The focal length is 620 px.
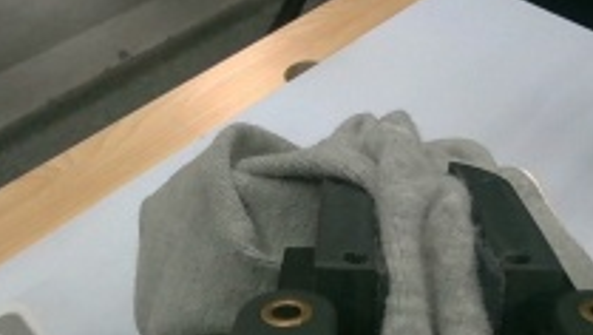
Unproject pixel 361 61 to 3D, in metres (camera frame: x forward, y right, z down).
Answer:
(0.635, 0.069, -0.110)

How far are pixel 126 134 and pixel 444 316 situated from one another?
561 millimetres

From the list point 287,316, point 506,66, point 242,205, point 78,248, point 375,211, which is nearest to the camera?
point 287,316

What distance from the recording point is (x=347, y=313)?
8.0cm

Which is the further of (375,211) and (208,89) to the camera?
(208,89)

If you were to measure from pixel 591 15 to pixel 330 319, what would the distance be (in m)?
1.556

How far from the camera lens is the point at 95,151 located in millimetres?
598

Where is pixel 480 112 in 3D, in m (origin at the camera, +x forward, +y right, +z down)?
(0.569, 0.176, -0.052)

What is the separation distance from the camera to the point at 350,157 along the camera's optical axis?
116 mm

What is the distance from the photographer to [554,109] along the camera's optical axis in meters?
0.566

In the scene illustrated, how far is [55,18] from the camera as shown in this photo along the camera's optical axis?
6.277 ft

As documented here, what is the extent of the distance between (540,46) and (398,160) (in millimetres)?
588

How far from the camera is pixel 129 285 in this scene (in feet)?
1.537

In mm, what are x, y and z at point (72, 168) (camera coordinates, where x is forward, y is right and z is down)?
(584, -201, 2)

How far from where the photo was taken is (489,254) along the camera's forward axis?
84 millimetres

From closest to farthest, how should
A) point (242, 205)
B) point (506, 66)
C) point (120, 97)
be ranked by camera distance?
point (242, 205), point (506, 66), point (120, 97)

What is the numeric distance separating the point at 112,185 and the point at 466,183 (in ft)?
1.624

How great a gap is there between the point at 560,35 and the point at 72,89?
134.6cm

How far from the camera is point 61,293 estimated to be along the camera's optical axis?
46.9 centimetres

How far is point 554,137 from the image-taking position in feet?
1.775

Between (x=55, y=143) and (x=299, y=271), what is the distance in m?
1.604

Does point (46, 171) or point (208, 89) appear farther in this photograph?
point (208, 89)

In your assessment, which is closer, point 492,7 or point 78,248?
point 78,248
